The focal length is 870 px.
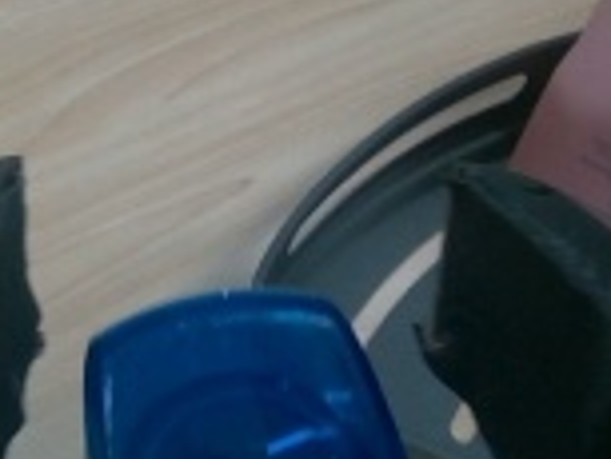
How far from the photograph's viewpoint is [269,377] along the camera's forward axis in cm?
9.7

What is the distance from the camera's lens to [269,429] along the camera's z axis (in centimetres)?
9.6

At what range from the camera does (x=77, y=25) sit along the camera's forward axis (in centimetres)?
34.1

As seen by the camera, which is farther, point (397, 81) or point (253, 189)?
point (397, 81)

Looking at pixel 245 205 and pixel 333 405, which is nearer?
pixel 333 405

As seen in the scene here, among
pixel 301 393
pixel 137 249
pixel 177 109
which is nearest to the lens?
pixel 301 393

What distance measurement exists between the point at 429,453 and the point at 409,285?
3.02 inches

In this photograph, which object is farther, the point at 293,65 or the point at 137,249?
the point at 293,65

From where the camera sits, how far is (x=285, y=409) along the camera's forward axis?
3.81 inches

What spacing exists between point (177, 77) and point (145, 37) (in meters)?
0.025

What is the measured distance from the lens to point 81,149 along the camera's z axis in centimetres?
30.8

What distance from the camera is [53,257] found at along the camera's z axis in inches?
11.14

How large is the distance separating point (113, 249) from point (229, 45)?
104mm

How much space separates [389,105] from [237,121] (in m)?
0.058

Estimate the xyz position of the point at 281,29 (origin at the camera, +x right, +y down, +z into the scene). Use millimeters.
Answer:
(-11, -81, 353)

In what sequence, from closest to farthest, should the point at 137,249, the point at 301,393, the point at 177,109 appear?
the point at 301,393 → the point at 137,249 → the point at 177,109

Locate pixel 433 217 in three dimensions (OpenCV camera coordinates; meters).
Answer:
(0.042, -0.004, 0.309)

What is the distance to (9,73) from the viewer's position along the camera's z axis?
1.058ft

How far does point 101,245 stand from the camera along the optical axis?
0.945 feet

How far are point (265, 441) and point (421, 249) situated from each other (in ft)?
0.694

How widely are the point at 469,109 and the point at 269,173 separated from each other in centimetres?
7.5

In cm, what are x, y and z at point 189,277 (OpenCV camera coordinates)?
(-3.9, 1.6, 28.6)

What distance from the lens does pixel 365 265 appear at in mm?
295
